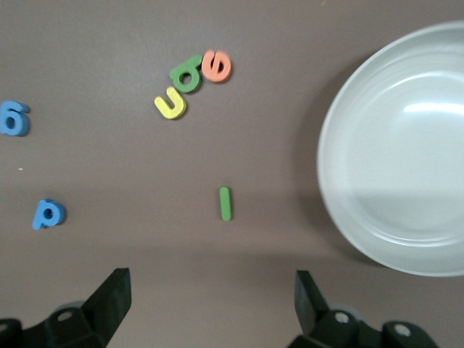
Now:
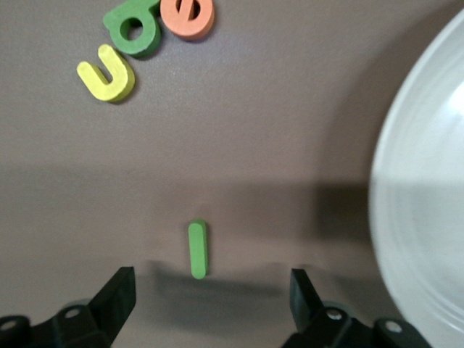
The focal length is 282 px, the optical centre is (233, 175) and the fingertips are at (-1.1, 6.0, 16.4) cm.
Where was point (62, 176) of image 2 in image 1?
[144, 163]
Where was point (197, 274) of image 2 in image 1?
[225, 218]
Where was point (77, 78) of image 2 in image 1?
[154, 106]
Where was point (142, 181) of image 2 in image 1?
[191, 164]
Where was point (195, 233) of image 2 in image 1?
[224, 192]
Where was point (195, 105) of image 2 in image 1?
[221, 119]
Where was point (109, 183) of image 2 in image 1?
[172, 165]
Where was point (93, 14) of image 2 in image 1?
[163, 70]
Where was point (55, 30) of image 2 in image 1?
[141, 79]
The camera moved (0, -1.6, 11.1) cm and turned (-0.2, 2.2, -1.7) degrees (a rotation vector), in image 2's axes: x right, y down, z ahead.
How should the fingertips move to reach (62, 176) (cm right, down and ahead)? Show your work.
Same point in image 1: (144, 163)
Lens distortion: small
With the camera's turn undone = (144, 163) rotated by (0.2, -2.2, 1.7) degrees = (132, 159)
Shift in x = 132 - 62 = 70 px
Pixels from centre = 132 - 233 = -101 px
Depth = (focal length * move right - pixels from centre * move ahead) / shift = (282 * 0 - (-101) * 11.1) / 70 = (0 - (-1121.1)) / 70 = 1121.1 / 70 = 16.0 cm
Right of the camera = (x - centre x) * depth / focal length = (62 - 233) * 16.0 / 282 = -9.7 cm
Down from the camera = (y - centre y) * depth / focal length = (176 - 175) * 16.0 / 282 = 0.1 cm
From the fingertips = (right, down, depth) - fingertips = (-9.7, 0.1, 16.0) - (-1.1, 6.0, 16.4) = (-8.6, -5.9, -0.4) cm
Between the fingers? no
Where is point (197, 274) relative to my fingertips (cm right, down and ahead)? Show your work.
Same point in image 1: (225, 218)
Lens distortion: small
With the camera's turn undone = (225, 218) rotated by (0.2, -2.2, 1.7) degrees = (213, 217)
Shift in y = 217 - 274 = -57 px
Pixels from centre = 217 - 175 = 42 px
Depth = (focal length * move down - pixels from centre * move ahead) / shift = (282 * (-1.6) - 42 * 11.1) / (-57) = (-451.2 - 466.2) / (-57) = -917.4 / (-57) = 16.1 cm
Right of the camera = (x - centre x) * depth / focal length = (197 - 233) * 16.1 / 282 = -2.1 cm
Down from the camera = (y - centre y) * depth / focal length = (274 - 175) * 16.1 / 282 = 5.7 cm
From the fingertips = (right, down, depth) - fingertips = (-2.1, 5.7, 16.1) - (-1.1, 6.0, 16.4) = (-1.0, -0.3, -0.3) cm
Between the fingers? yes
